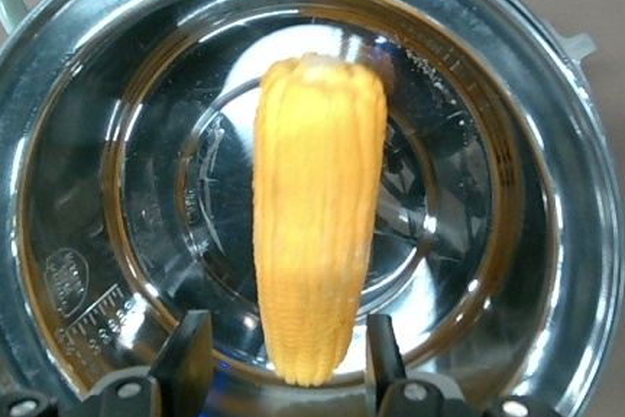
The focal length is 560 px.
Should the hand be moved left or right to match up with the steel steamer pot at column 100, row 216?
left
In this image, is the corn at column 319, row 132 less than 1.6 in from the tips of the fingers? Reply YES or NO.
NO
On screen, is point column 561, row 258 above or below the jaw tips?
above
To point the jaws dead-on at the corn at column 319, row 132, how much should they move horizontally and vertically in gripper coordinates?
0.3 in right and 2.4 in up
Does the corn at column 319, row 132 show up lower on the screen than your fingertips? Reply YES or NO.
NO
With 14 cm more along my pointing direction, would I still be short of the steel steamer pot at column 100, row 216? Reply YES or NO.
NO
